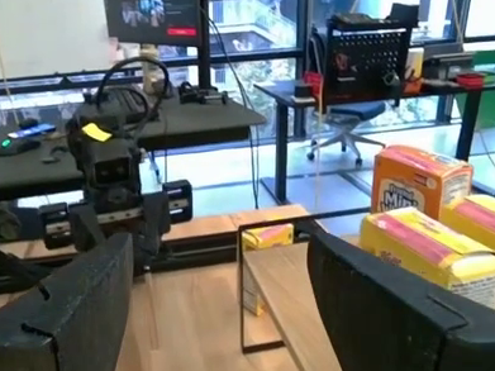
Find the left/right offset of the yellow box at (404, 238) relative to the tips of the gripper. Give it in centimetres. Positive means right.
Answer: +12.1
how far ahead along the gripper direction is the yellow box at (404, 238)
Give it in centimetres.
Answer: 12.5
